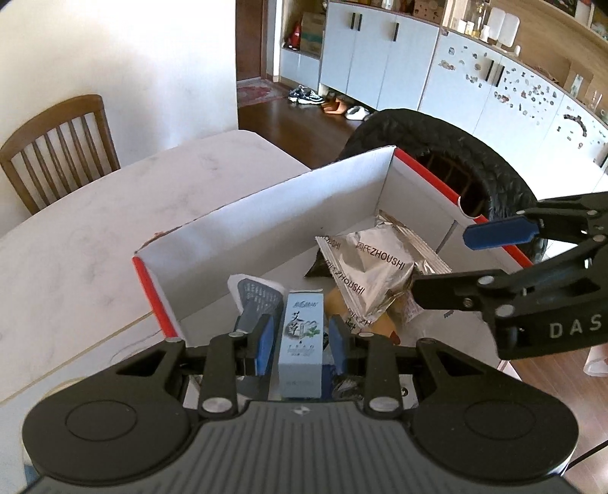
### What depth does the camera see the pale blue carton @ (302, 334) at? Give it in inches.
Around 8.0 in.

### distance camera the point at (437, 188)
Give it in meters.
0.265 m from the camera.

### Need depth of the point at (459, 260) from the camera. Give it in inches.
It's about 11.0 in away.

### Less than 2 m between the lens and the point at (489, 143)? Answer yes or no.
Yes

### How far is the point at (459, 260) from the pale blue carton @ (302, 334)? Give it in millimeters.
They're about 196 mm apart.

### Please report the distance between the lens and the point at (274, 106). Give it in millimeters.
2279 mm from the camera.

